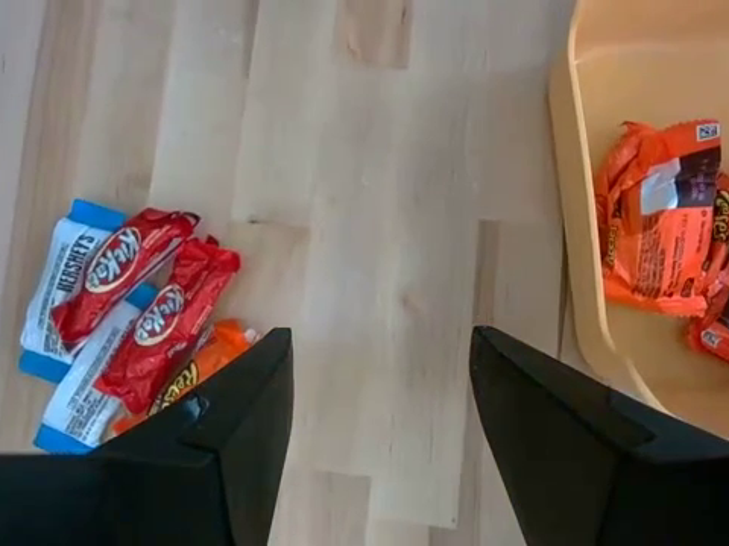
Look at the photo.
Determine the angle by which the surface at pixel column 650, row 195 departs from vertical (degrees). 56 deg
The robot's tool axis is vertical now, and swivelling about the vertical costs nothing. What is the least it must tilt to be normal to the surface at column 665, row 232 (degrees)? 19 deg
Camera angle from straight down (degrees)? 7 deg
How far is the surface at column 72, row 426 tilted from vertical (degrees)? 81 deg
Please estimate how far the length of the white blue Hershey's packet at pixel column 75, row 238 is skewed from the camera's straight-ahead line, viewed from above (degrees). 20 deg
